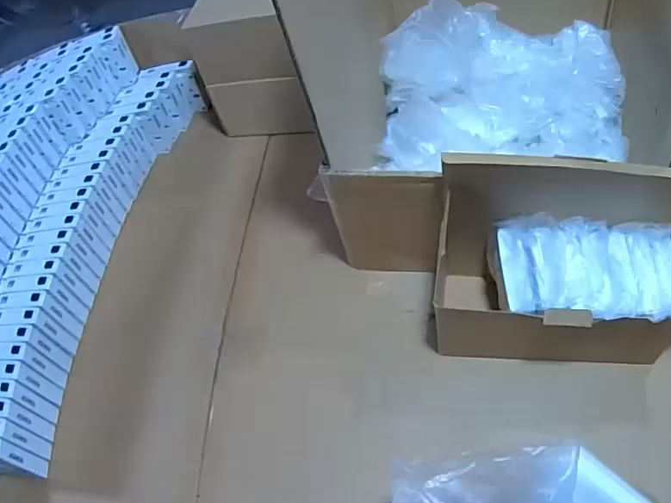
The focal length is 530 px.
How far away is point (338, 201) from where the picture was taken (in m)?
0.48

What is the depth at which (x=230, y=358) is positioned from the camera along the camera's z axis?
21.30 inches

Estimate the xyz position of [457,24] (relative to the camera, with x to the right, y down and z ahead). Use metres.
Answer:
(0.128, -0.263, 0.557)

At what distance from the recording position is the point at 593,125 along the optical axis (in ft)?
1.72

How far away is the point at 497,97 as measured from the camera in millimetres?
587

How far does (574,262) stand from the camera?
1.359 ft

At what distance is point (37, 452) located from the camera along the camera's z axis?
0.50 m

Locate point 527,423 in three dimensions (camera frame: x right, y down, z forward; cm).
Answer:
(17.1, 15.5, 44.0)

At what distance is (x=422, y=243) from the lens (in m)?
0.48

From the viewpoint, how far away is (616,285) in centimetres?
39.3

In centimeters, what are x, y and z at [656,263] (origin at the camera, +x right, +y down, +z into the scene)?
(27.3, 0.5, 39.6)

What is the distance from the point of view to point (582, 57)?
548mm
